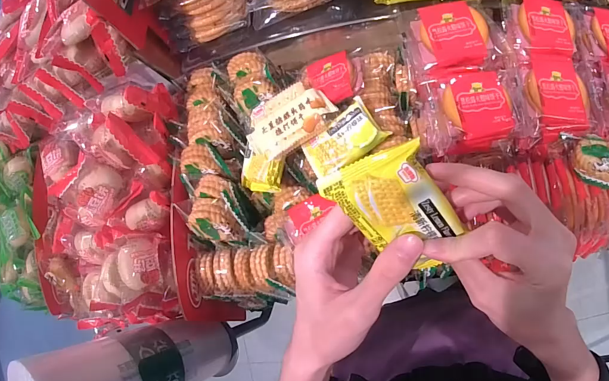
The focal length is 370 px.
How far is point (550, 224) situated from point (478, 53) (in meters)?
0.203

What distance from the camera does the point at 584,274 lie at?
1027 mm

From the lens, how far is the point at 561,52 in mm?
283

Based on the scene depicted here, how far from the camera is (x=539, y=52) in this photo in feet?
0.948

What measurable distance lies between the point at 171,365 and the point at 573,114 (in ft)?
1.545

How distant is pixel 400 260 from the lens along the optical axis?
19.7 cm

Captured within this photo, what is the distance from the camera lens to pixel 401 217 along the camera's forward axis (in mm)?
194

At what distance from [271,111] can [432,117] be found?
0.163 m

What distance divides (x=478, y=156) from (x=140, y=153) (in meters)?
0.341

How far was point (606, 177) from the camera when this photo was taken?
0.245 metres

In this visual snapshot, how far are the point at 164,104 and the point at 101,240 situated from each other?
16.1 centimetres

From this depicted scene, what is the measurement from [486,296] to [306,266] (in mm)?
113

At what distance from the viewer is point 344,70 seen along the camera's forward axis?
1.246 ft

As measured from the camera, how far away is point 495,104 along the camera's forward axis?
0.969 feet

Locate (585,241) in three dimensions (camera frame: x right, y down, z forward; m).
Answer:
(0.276, 0.046, 0.285)

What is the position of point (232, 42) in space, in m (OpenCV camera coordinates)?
(-0.093, -0.172, 0.406)

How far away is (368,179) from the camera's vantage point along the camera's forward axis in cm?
18.8

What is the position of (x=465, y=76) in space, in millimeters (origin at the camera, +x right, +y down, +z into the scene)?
(147, -113, 315)
